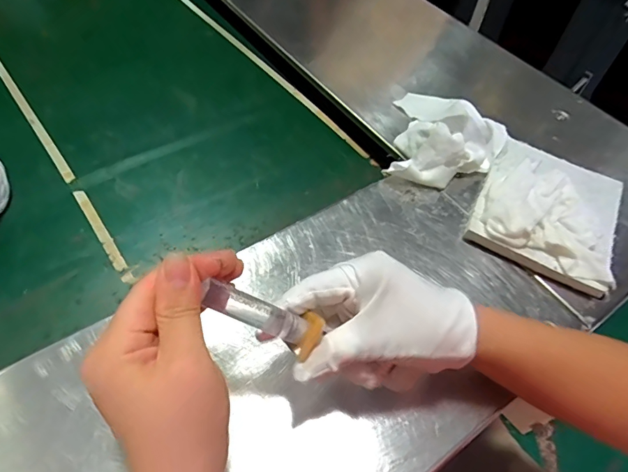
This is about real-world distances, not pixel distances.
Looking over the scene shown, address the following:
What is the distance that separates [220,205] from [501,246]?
0.288 metres

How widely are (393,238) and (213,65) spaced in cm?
38.7

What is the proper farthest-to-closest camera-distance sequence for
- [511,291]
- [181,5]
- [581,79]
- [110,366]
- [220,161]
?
1. [581,79]
2. [181,5]
3. [220,161]
4. [511,291]
5. [110,366]

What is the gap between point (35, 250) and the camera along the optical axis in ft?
1.378

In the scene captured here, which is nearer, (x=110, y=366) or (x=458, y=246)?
(x=110, y=366)

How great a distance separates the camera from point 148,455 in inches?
7.93

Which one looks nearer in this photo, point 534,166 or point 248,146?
point 534,166

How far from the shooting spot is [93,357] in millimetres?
208

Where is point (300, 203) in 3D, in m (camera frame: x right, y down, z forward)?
(-0.015, -0.036, 0.471)

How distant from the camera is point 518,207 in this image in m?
0.402

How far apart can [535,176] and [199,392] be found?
0.386 meters

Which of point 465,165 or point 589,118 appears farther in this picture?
point 589,118

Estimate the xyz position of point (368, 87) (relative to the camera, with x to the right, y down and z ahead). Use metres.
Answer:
(0.071, -0.193, 0.555)

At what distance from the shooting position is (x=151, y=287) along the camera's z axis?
0.223 metres

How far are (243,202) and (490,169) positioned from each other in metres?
0.273

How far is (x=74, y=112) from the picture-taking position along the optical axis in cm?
53.8

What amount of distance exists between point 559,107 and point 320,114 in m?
0.310

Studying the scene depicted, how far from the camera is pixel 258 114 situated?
0.560 m

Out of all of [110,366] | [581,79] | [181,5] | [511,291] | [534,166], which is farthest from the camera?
[581,79]

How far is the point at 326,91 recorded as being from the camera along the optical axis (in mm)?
553

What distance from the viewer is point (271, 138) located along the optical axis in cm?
53.7

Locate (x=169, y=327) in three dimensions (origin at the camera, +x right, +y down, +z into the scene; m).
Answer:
(-0.073, 0.046, 0.215)

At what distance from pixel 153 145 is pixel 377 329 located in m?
0.382
